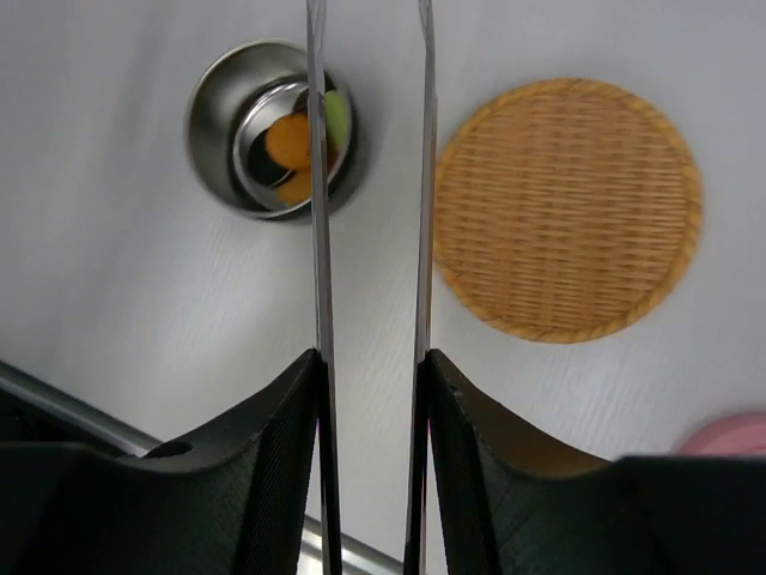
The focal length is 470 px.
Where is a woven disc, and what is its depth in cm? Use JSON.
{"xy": [567, 221], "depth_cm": 32.5}
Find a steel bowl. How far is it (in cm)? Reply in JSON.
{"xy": [256, 84], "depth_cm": 35.1}
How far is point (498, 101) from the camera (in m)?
0.316
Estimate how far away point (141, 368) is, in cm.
40.1
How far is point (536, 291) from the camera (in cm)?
32.6
